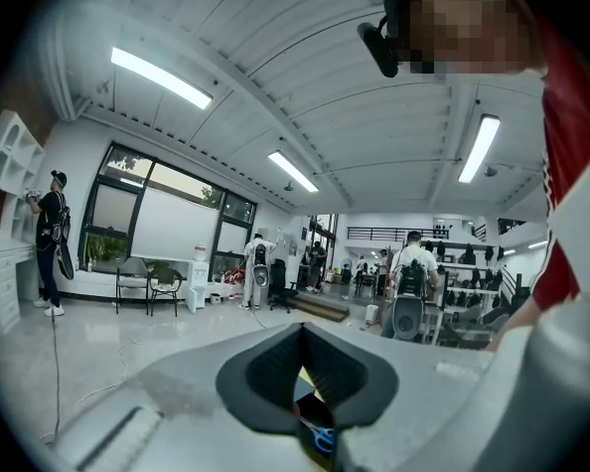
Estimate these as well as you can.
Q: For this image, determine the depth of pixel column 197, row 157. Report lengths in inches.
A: Approximately 91.4 inches
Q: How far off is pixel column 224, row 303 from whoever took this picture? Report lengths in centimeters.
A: Approximately 265.7 centimeters
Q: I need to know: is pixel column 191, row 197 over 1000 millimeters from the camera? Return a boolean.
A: True
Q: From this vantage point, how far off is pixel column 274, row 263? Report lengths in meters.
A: Approximately 3.299 meters
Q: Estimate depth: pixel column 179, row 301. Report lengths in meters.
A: Approximately 2.104 meters
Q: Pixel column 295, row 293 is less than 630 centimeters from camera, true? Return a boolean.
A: True
